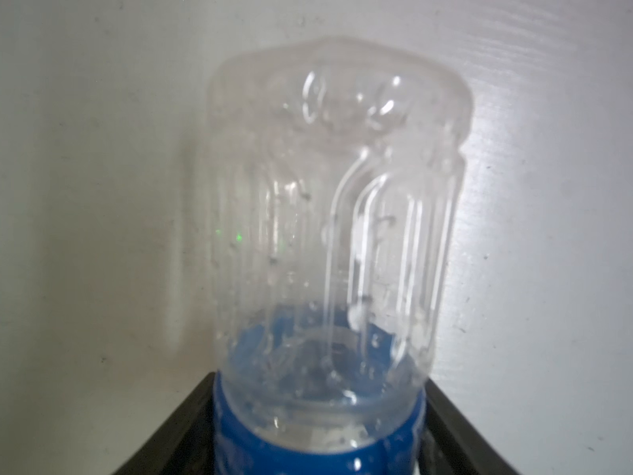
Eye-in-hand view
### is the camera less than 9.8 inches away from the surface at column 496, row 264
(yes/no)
yes

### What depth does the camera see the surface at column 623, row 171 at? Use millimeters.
roughly 107 millimeters

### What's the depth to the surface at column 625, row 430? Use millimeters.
roughly 132 millimeters

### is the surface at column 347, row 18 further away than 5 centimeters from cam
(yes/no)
yes

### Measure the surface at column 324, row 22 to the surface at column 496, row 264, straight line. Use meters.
roughly 0.114 meters

